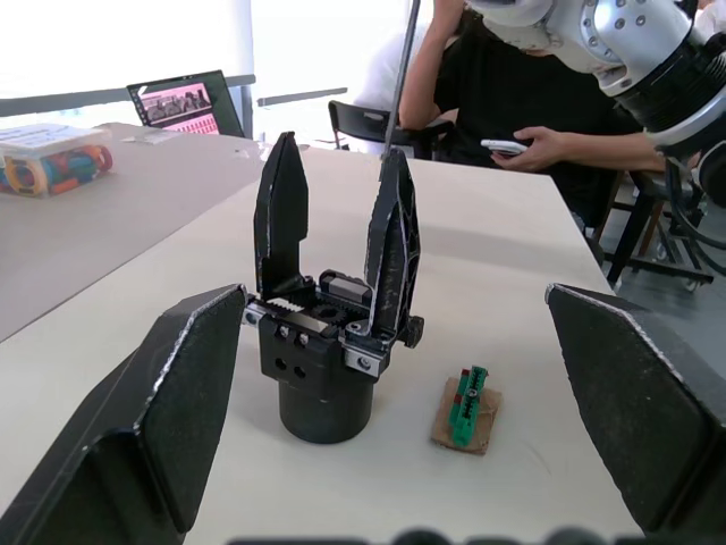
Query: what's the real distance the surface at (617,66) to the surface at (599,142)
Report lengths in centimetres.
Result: around 66.5 cm
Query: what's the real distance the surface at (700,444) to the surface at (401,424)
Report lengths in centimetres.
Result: around 18.2 cm
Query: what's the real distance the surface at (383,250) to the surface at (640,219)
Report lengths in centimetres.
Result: around 101.6 cm
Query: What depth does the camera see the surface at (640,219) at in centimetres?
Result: around 98.0 cm
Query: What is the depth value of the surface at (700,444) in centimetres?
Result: around 6.0 cm
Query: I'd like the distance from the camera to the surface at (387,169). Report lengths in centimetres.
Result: around 16.6 cm
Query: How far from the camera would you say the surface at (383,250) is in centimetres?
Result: around 17.0 cm
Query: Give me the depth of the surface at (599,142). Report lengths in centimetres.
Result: around 86.5 cm
